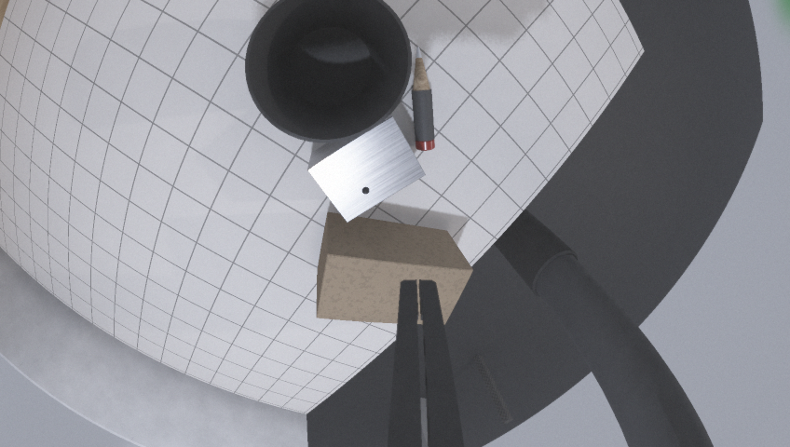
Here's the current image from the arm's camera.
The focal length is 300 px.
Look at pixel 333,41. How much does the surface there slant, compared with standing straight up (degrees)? 90
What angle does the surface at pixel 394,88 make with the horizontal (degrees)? 85
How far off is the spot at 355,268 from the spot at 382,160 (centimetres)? 9
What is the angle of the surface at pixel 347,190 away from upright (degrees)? 90
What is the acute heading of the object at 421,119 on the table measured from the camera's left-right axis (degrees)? 85
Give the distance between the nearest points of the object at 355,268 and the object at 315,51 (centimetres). 10
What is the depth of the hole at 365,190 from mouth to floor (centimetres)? 1
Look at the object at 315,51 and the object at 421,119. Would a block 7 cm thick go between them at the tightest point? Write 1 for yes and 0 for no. 0
